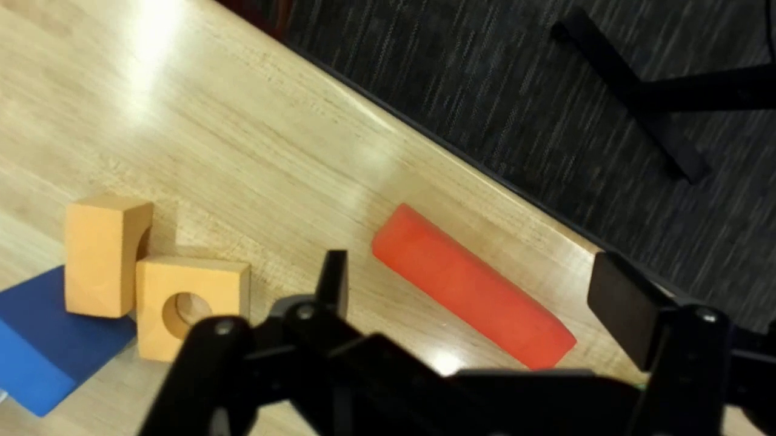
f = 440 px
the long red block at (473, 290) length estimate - 154 mm
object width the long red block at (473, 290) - 42 mm
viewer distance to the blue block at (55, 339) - 283 mm
